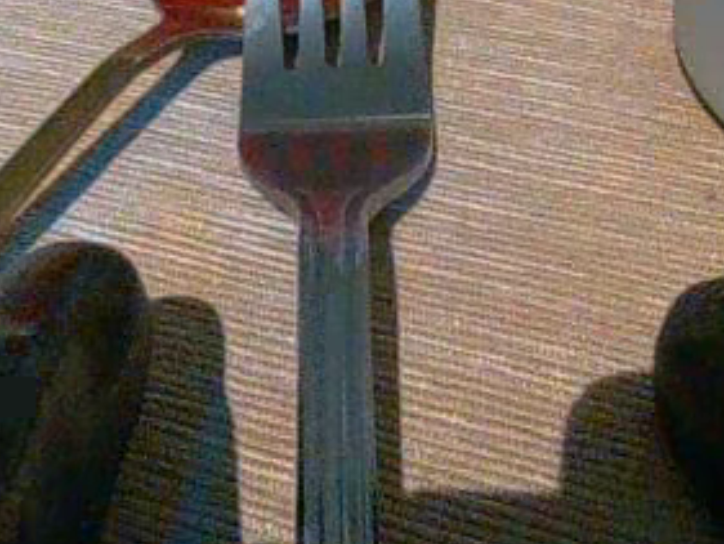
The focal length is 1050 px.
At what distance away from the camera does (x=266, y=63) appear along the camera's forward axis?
0.446 feet

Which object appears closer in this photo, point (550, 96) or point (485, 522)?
point (485, 522)

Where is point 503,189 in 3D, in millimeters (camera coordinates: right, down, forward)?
(18, -10, 130)

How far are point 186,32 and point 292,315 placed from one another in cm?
5.4

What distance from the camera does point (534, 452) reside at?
105mm

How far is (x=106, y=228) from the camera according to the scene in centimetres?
12.7

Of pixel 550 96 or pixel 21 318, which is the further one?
pixel 550 96

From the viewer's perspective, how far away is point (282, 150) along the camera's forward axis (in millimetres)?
127

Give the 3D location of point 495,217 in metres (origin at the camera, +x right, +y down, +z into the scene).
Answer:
(0.016, -0.007, 0.127)

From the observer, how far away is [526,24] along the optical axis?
0.152 metres

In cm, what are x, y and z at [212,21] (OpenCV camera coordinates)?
(-2.1, -3.6, 14.7)

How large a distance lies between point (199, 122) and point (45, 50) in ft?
0.104

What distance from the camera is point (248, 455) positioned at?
0.105 m

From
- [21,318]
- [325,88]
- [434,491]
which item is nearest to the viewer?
[21,318]

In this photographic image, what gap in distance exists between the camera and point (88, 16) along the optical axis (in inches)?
6.22

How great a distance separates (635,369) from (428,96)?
0.043 metres

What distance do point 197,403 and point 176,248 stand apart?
0.075 ft

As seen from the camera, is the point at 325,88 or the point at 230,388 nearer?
the point at 230,388

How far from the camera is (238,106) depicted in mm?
141

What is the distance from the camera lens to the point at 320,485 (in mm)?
97

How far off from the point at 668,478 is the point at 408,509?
26 millimetres

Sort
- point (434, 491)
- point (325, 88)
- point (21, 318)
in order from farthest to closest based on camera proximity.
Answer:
point (325, 88) → point (434, 491) → point (21, 318)
